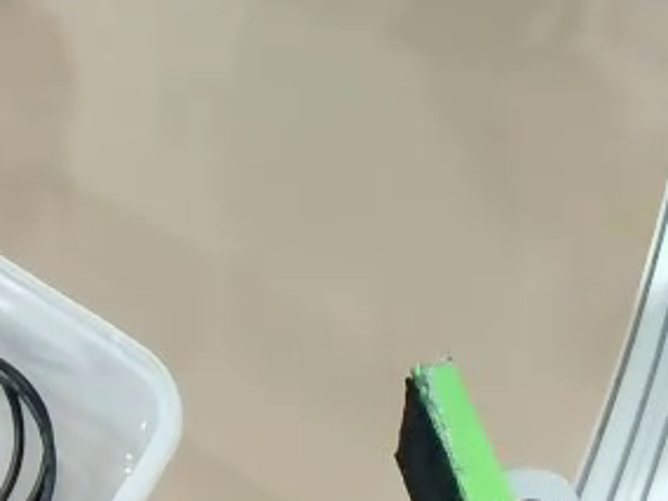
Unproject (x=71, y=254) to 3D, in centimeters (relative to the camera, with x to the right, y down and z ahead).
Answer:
(-17.8, 0.4, 56.3)

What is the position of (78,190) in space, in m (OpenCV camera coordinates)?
(-0.182, -0.042, 0.590)

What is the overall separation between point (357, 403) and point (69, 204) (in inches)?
9.63

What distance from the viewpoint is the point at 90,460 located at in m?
0.485

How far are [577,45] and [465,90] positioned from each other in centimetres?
13.8

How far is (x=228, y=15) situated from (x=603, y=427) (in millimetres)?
483

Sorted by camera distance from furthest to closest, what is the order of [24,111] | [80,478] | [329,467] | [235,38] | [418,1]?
[418,1] → [235,38] → [24,111] → [329,467] → [80,478]

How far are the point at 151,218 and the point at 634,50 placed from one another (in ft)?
1.571

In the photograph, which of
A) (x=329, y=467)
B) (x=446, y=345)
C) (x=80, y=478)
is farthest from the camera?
(x=446, y=345)

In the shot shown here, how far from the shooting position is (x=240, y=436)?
20.23 inches

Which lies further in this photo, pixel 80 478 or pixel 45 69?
pixel 45 69

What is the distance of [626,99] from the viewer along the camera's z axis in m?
0.723

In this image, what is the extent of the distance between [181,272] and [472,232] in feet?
0.697

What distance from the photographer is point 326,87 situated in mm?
677

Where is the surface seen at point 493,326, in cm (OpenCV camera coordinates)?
(11.1, 5.3, 58.1)

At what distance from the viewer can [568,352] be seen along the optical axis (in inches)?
22.79

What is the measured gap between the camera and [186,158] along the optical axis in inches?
24.37

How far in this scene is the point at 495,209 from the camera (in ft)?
2.088

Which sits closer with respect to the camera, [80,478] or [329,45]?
[80,478]

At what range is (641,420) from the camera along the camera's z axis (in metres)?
0.723

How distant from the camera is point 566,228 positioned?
0.636m

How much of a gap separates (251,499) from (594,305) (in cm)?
28.1

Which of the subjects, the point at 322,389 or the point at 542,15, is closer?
the point at 322,389
